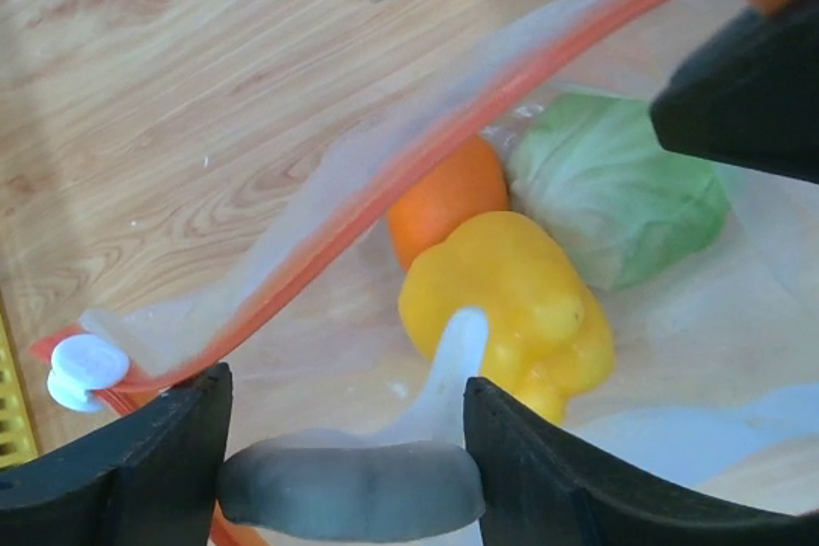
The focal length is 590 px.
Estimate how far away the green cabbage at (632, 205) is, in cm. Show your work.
Actual size ≈ 8.5 cm
Opposite edges: (541, 114), (684, 257)
Size in the image = √((684 − 541)² + (257 − 114)²) = 202 px
Depth = focal length × actual size / size in the image = 590 × 8.5 / 202 = 24.8 cm
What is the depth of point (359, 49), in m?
0.359
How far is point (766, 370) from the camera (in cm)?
29.2
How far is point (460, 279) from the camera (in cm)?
25.1
